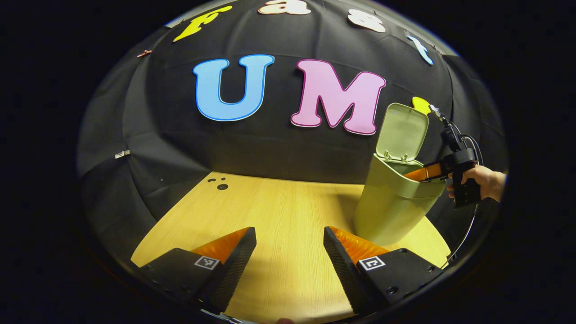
<question>How far off is the surface at (185, 128) from whoever took this picture? Measure in mm.</question>
<answer>508</answer>
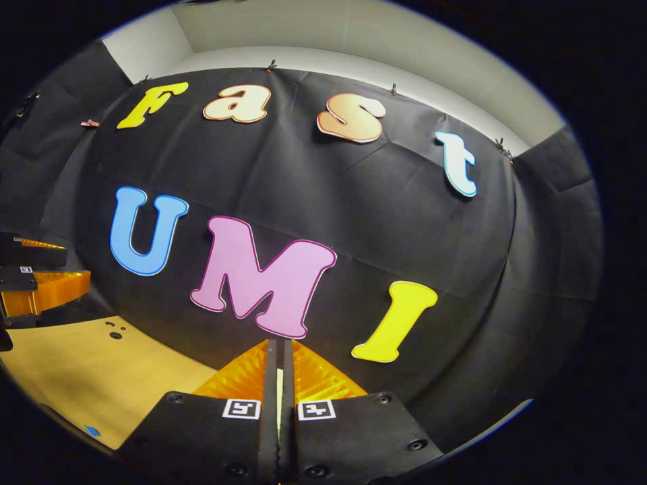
<question>How far off is the surface at (260, 327) from whoever took this picture? Measure in mm.</question>
<answer>528</answer>
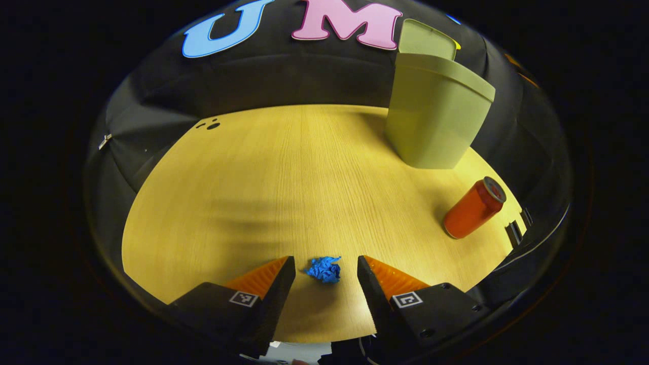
<question>How far off is the surface at (322, 106) from whoever took this picture? Measure in mm.</question>
<answer>525</answer>
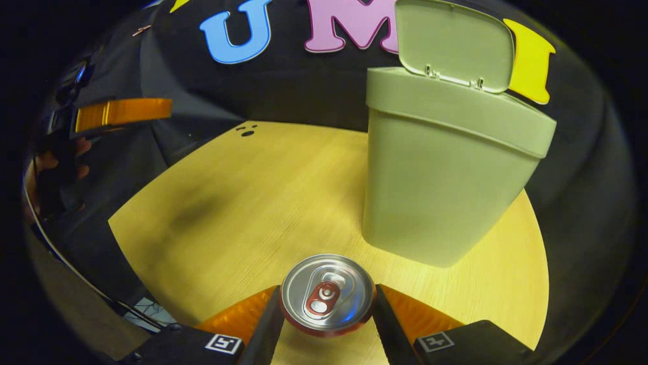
<question>How far off is the surface at (217, 230) from whoever took this picture? Measure in mm.</question>
<answer>350</answer>
